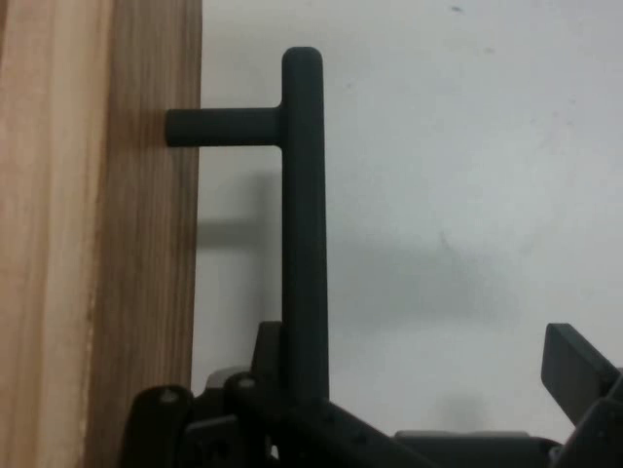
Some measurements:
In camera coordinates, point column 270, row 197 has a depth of 27 cm.
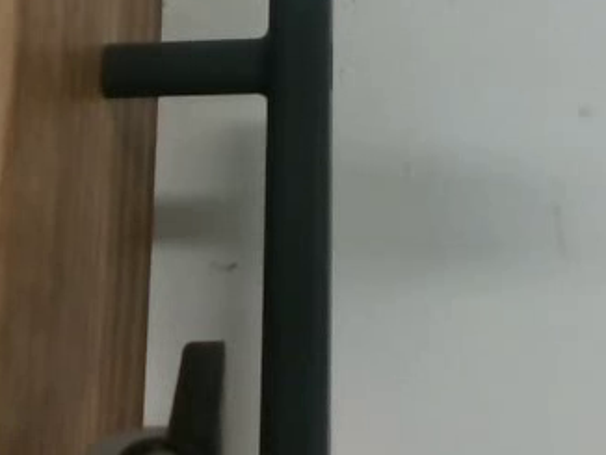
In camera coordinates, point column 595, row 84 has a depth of 32 cm.
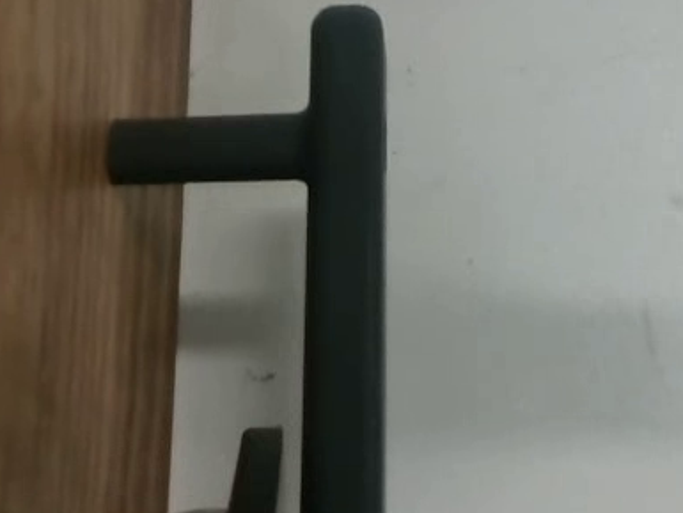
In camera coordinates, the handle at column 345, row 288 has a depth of 19 cm.
